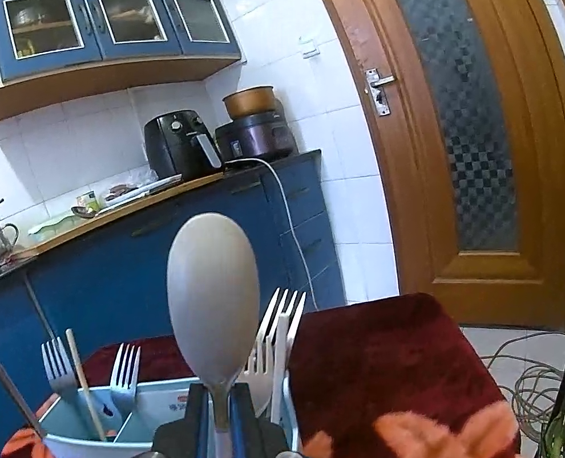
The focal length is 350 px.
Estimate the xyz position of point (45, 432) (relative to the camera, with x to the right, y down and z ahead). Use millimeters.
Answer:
(-165, 139, 173)

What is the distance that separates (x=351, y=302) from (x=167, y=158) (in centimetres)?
107.7

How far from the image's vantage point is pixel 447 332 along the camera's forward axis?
36.7 cm

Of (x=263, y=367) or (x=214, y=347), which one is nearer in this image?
(x=214, y=347)

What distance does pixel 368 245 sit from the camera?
1.540 meters

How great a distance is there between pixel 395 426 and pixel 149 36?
139.7 cm

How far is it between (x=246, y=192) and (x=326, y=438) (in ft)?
3.205

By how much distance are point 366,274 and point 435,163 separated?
63.5 centimetres

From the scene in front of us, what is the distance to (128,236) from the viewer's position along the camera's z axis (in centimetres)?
81.5

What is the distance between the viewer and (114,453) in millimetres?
160

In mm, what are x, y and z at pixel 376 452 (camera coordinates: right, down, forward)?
(84, 170, 232)

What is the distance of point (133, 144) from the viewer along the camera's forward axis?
137.6cm

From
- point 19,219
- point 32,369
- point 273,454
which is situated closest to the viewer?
point 273,454

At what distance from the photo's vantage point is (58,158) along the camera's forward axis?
111.7 centimetres

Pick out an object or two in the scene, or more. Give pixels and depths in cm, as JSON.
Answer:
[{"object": "chopstick", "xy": [84, 384], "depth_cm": 22.2}, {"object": "grey spoon", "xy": [213, 286], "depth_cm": 9.8}]

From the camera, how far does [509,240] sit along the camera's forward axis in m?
1.116

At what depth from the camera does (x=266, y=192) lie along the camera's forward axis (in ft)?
4.105

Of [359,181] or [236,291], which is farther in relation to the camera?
[359,181]
